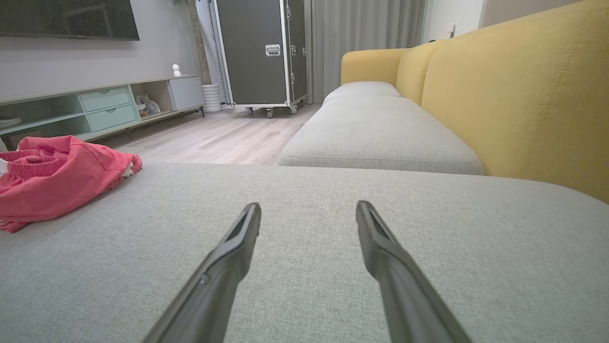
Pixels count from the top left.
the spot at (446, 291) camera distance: 205 millimetres
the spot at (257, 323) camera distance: 192 millimetres
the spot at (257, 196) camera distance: 357 millimetres
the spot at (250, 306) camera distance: 203 millimetres
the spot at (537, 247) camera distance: 246 millimetres
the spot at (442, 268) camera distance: 225 millimetres
